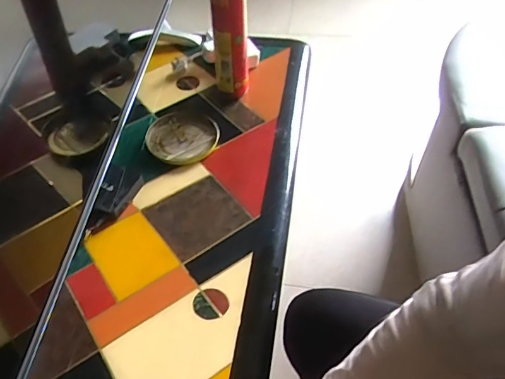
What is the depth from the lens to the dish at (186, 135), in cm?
87.1
